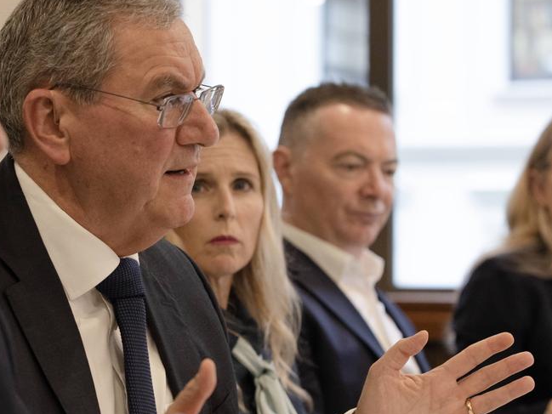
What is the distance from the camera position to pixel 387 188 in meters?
3.44

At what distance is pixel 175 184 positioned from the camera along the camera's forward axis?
6.57 feet

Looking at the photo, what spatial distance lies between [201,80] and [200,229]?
0.75 meters

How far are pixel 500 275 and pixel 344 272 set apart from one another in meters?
0.80

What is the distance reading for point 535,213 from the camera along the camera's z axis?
412 centimetres

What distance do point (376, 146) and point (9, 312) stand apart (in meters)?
1.92

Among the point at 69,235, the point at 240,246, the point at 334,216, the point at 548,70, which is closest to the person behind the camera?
the point at 69,235

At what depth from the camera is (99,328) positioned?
1.86m

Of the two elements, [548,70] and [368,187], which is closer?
[368,187]

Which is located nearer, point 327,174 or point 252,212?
point 252,212

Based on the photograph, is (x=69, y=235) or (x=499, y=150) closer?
(x=69, y=235)

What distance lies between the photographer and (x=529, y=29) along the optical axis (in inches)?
315

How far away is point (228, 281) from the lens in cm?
285

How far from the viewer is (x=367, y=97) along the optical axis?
3554 millimetres

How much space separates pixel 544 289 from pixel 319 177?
95 cm

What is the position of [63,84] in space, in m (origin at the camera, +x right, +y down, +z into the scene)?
(-0.37, -0.21, 1.94)

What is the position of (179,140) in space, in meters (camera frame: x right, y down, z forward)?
(-0.17, -0.12, 2.02)

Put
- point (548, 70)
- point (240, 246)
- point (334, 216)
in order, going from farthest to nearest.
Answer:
point (548, 70) > point (334, 216) > point (240, 246)

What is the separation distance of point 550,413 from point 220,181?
1.31 m

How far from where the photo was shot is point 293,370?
2.87m

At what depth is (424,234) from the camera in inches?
242

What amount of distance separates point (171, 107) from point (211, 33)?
4.17 meters

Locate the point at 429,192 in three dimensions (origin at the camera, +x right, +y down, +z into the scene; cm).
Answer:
(86, -8, 648)
